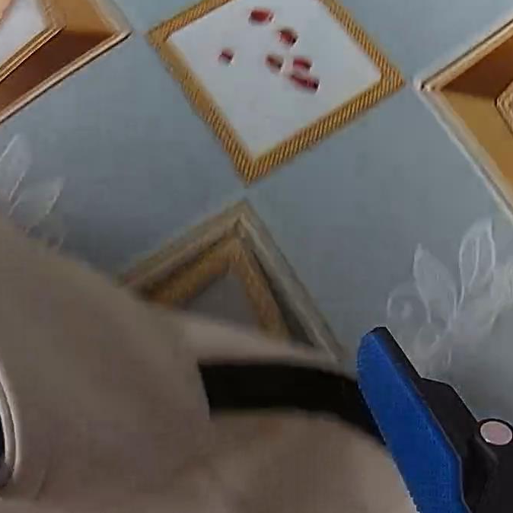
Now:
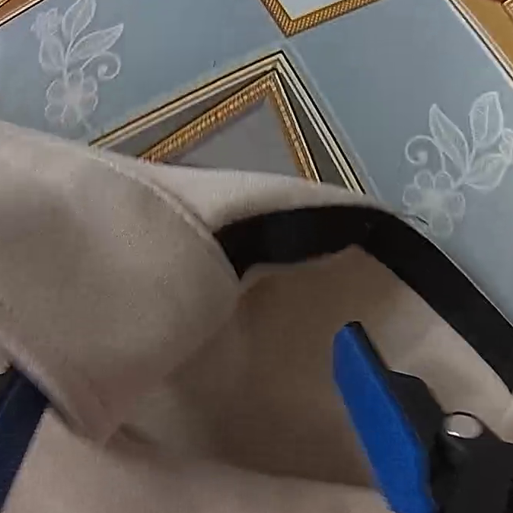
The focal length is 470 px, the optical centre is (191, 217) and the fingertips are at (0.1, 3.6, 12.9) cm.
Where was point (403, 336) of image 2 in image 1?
[375, 508]
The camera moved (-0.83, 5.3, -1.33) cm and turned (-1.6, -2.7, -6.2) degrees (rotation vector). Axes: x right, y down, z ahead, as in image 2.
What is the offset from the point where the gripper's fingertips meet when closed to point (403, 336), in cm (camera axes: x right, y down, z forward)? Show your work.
Match in image 1: (375, 508)
Lens distortion: too large to triangulate
Depth by eye: about 12.7 cm
Right of the camera: about 6.3 cm
Down from the camera: about 3.6 cm
Offset = (right, down, depth) - fingertips = (6.3, 3.6, 12.7) - (0.1, 3.6, 12.9) = (6.2, 0.0, -0.2) cm
Is that point where the fingertips would close? no
